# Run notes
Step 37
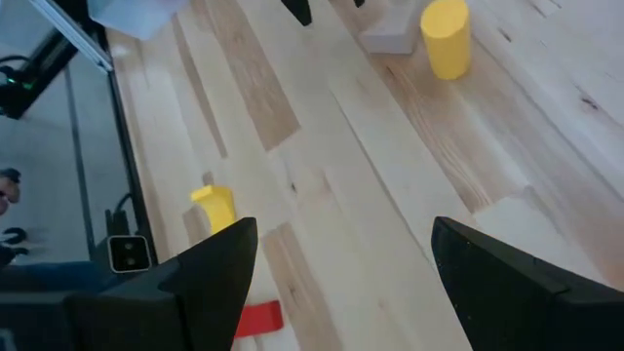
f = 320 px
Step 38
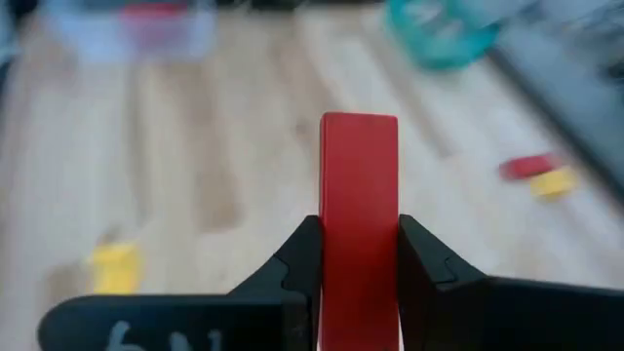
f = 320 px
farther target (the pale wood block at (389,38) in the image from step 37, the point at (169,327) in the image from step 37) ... the pale wood block at (389,38) in the image from step 37
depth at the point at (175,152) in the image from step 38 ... 14.2 in
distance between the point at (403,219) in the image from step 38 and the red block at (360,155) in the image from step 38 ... 1.0 in
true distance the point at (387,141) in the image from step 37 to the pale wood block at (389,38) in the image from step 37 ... 3.3 in
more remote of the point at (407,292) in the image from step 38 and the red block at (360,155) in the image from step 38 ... the red block at (360,155) in the image from step 38
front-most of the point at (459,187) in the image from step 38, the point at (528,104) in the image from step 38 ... the point at (459,187) in the image from step 38
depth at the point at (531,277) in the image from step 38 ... 13.4 in
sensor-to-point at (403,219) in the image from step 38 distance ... 3.9 in
